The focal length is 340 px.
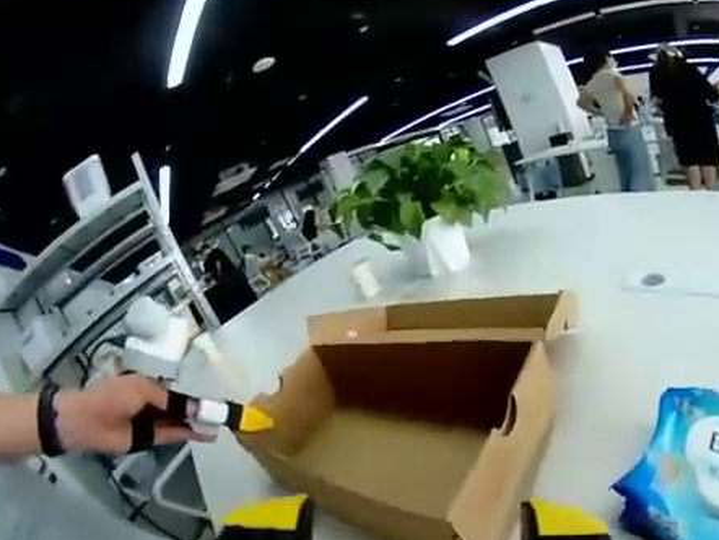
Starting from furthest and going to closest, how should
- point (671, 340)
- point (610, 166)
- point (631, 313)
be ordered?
point (610, 166), point (631, 313), point (671, 340)

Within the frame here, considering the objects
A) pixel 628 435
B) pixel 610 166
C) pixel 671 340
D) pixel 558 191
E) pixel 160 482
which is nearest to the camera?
pixel 628 435

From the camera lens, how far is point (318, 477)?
217 millimetres

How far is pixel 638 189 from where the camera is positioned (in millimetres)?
1955

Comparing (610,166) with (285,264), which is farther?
(285,264)

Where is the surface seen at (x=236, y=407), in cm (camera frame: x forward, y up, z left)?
(31.3, -13.2, 13.0)

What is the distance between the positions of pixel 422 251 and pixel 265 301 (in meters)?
0.978

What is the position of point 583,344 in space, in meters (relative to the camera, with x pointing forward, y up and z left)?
(0.314, -0.073, -0.246)

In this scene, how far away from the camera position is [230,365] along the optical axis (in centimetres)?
87.5

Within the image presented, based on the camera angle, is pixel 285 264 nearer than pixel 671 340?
No

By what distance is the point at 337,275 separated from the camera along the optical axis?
128.1 centimetres

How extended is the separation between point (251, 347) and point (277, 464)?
0.702 metres

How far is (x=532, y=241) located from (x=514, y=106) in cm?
528.4

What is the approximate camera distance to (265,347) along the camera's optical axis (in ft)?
2.819

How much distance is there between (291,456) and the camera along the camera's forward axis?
348 mm

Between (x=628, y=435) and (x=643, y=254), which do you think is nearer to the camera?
(x=628, y=435)

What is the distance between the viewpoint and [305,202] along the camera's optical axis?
631.3 centimetres

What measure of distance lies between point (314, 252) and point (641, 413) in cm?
540.5

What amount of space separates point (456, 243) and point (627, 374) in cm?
51.7

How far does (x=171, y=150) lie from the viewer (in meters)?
3.623

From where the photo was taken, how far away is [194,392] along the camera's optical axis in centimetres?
81.1

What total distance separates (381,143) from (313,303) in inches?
222.81

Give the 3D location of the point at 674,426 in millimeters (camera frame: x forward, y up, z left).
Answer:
(134, -92, -204)
